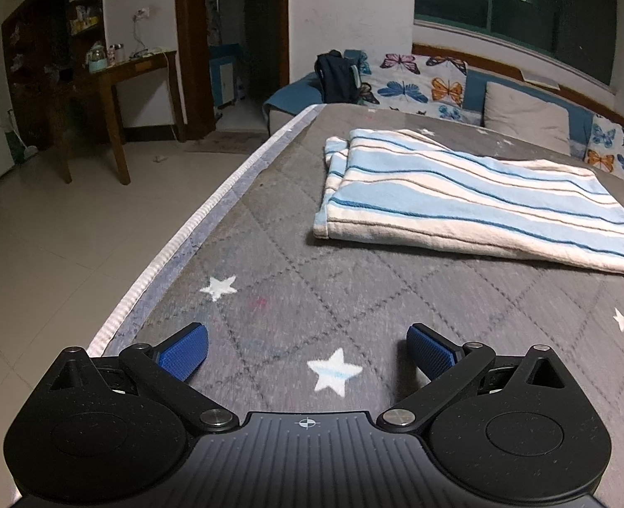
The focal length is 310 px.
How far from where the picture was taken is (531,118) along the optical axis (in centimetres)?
133.3

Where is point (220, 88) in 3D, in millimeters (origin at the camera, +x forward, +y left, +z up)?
(2718, 906, 1651)

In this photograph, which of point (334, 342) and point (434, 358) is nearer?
point (434, 358)

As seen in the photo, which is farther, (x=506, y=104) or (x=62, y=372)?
(x=506, y=104)

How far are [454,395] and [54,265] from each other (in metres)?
1.72

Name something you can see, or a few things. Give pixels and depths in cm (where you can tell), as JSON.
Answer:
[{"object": "wooden desk", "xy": [110, 89]}, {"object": "tiled floor", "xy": [60, 229], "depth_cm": 139.2}, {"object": "white star", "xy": [335, 374], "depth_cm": 14.4}, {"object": "towel", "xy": [467, 196], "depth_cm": 24.7}, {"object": "cover", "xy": [351, 296], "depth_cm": 18.2}]

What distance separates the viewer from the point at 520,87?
1.38m

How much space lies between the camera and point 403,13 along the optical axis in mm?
1416

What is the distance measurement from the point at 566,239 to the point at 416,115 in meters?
0.38

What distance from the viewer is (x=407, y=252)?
212 millimetres

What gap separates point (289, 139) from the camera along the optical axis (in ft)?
1.25

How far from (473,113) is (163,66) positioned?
2.10m

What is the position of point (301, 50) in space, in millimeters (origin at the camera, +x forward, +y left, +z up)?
(1707, 62, 1315)

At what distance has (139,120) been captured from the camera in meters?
2.25

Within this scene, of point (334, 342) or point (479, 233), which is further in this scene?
point (479, 233)

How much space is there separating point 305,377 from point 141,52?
2526 mm

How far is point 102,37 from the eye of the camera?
1.77 m

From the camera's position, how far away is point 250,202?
0.26 meters
